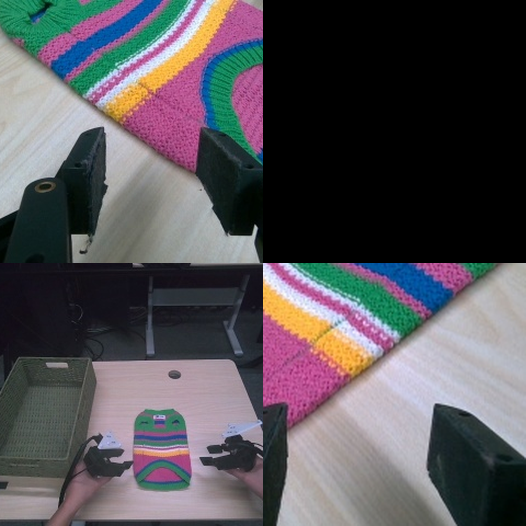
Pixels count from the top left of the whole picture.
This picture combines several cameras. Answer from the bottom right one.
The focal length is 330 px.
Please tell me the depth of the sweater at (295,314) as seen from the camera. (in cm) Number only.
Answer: 17.1
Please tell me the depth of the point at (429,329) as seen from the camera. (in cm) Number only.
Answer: 16.6
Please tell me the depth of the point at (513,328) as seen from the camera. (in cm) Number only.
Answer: 16.3
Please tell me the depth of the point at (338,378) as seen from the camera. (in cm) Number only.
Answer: 15.1
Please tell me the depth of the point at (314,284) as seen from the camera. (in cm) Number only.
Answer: 18.0
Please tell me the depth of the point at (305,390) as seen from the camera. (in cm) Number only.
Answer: 14.9
